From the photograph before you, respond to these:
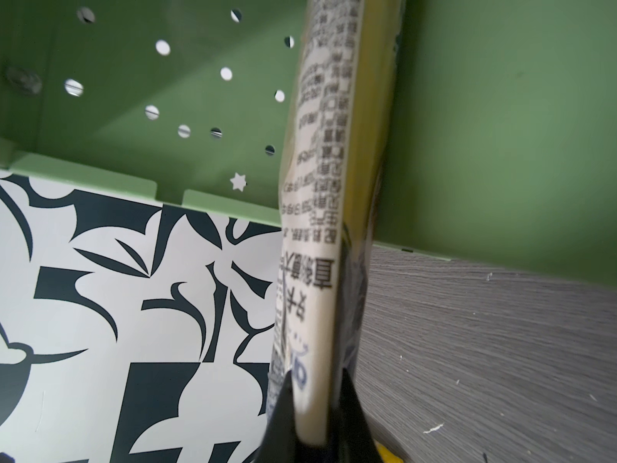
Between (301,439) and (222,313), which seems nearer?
(301,439)

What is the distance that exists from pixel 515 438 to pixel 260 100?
24.4 cm

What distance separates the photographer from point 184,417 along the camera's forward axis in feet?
1.890

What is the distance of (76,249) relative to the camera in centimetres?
52.5

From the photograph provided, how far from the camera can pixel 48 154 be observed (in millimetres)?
117

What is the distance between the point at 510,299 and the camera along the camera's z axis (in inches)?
6.69

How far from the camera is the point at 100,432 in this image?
51.9cm

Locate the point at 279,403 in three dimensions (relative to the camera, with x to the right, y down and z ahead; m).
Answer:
(-0.008, 0.046, 0.074)

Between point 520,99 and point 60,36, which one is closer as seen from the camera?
point 520,99

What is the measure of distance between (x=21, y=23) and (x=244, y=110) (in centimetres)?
9.1

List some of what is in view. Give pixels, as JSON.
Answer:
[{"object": "navy-clear spaghetti pack", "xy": [322, 201]}]

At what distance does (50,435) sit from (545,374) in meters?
0.759

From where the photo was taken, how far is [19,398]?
1.574 ft

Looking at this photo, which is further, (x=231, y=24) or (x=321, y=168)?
(x=231, y=24)

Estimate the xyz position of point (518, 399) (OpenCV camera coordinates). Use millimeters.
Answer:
(131, 98, 156)

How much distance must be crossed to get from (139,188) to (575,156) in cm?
14.9

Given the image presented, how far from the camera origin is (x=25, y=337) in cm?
48.9

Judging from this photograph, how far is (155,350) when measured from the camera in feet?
1.853
